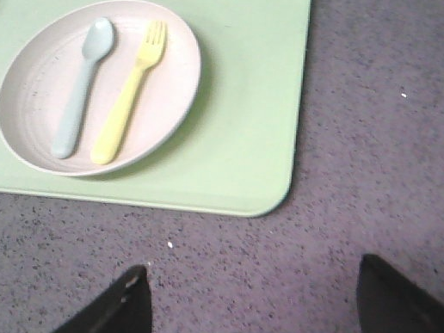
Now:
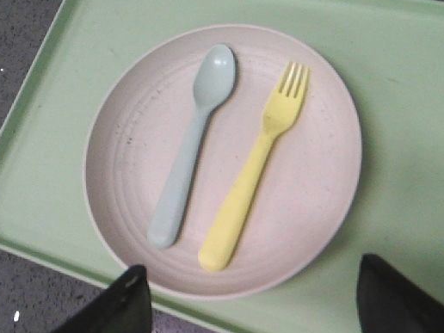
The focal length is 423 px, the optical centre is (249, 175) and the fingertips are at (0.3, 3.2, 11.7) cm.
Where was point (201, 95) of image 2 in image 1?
[88, 52]
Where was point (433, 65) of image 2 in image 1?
[253, 13]
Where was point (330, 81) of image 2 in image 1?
[182, 29]
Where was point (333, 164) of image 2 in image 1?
[187, 80]
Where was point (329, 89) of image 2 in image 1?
[181, 34]
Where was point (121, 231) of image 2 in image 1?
[30, 151]
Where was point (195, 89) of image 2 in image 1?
[84, 49]
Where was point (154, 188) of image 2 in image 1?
[55, 121]
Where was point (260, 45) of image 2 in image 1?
[129, 13]
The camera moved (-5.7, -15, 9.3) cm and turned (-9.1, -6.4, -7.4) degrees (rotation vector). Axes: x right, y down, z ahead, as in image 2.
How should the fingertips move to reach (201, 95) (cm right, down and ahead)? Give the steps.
Same point in image 1: (88, 52)
Lens distortion: small
Without the rotation = (88, 52) rotated by (9.1, 6.4, 7.4) degrees = (153, -37)
Shift in y = -37 - 95 = -132 px
Pixels from centre = -37 - 175 = -212 px
Depth = (focal length * move down - pixels from centre * move ahead) / shift = (423 * (-15) - (-212) * 9.3) / (-132) = (-6345 - (-1971.6)) / (-132) = -4373.4 / (-132) = 33.1 cm
Right of the camera = (x - centre x) * depth / focal length = (201 - 249) * 33.1 / 423 = -3.8 cm
Down from the camera = (y - centre y) * depth / focal length = (95 - 175) * 33.1 / 423 = -6.3 cm
Offset = (right, down, depth) - fingertips = (-3.8, -6.3, 33.1) - (0.3, 3.2, 11.7) = (-4.1, -9.5, 21.4) cm
Between the fingers? no
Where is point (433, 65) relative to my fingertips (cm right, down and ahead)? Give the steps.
Same point in image 1: (253, 13)
Lens distortion: small
Without the rotation = (253, 13) rotated by (9.1, 6.4, 7.4) degrees = (330, -67)
Shift in y = -67 - 65 = -132 px
Pixels from centre = -67 - 175 = -242 px
Depth = (focal length * move down - pixels from centre * move ahead) / shift = (423 * (-15) - (-242) * 9.3) / (-132) = (-6345 - (-2250.6)) / (-132) = -4094.4 / (-132) = 31.0 cm
Right of the camera ~ 13.3 cm
Down from the camera ~ -8.0 cm
Offset = (right, down, depth) - fingertips = (13.3, -8.0, 31.0) - (0.3, 3.2, 11.7) = (13.0, -11.2, 19.3) cm
Between the fingers? no
